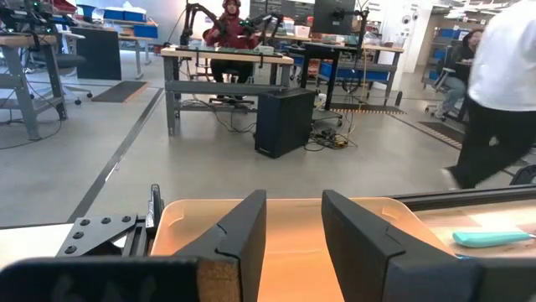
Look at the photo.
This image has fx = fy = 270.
Query: Seen from my wrist camera, is the teal handle above or below my line, and how far? A rough figure will do.
Result: 6 in down
Query: What is the lateral distance, with direction, from the gripper tips to the teal handle? A rough figure will do.
Result: 11 in to the right
Query: Does the TCP fall short of the teal handle after 20 in along its heading? (yes/no)
Result: no
